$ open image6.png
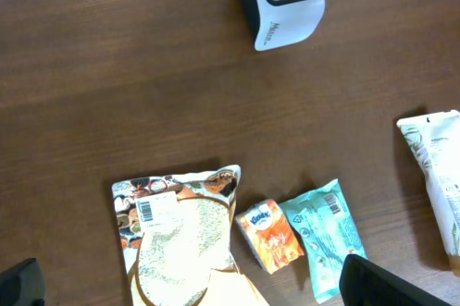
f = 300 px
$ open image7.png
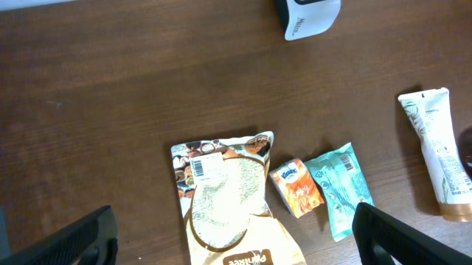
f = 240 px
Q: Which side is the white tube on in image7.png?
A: right
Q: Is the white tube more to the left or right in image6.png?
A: right
